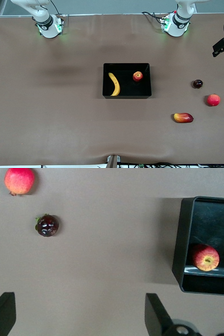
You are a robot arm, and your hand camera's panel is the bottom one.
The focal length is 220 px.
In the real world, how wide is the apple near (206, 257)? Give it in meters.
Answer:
0.067 m
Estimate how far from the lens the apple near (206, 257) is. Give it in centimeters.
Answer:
56.8 cm
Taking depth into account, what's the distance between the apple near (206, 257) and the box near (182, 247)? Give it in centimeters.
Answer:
6.9 cm
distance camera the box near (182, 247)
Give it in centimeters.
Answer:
56.6 cm
